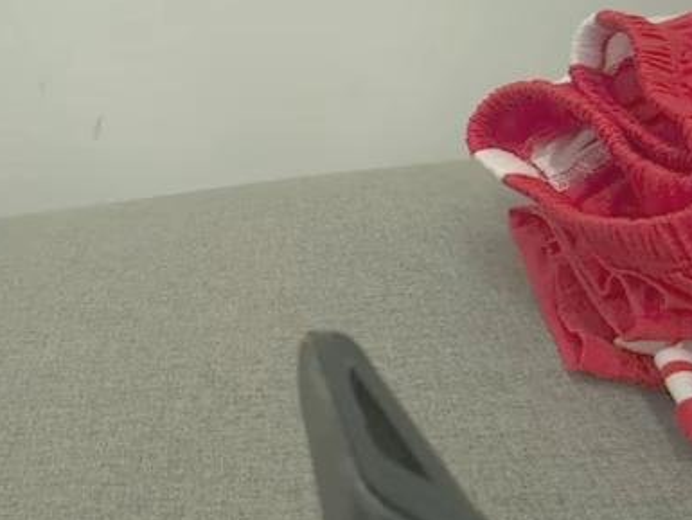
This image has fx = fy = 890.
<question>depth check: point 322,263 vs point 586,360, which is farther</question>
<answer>point 322,263</answer>
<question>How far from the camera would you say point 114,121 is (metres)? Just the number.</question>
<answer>0.629</answer>
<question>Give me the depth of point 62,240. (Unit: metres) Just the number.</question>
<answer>0.424</answer>
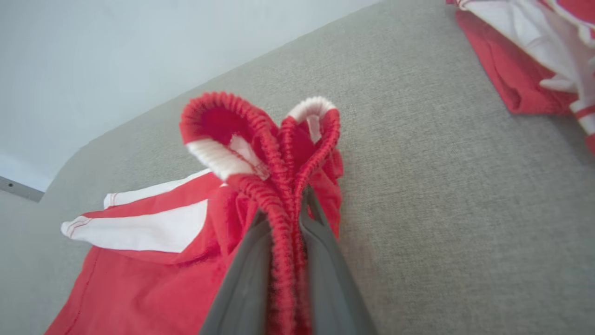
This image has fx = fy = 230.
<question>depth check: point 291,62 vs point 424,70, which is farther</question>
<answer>point 291,62</answer>
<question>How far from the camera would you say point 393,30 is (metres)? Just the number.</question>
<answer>0.216</answer>
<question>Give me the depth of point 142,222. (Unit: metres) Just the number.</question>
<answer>0.206</answer>
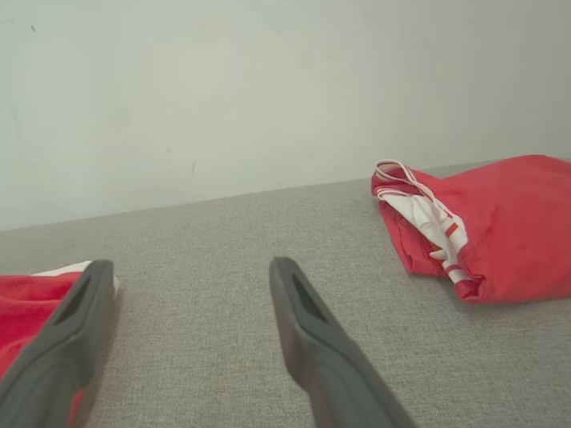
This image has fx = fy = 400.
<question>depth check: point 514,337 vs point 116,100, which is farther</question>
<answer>point 116,100</answer>
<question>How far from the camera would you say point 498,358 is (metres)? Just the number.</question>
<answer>0.231</answer>
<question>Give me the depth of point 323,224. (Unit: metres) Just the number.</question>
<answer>0.384</answer>
